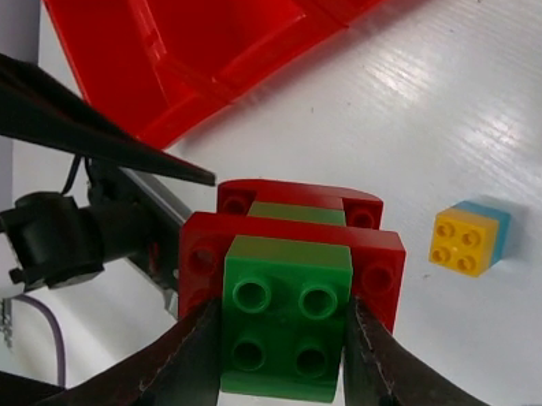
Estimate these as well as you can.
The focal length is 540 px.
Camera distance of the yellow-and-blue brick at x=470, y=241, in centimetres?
Approximately 31.0 cm.
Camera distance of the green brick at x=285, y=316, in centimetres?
Approximately 13.7 cm.
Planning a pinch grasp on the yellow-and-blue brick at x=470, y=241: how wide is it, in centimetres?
Close to 4.6 cm.
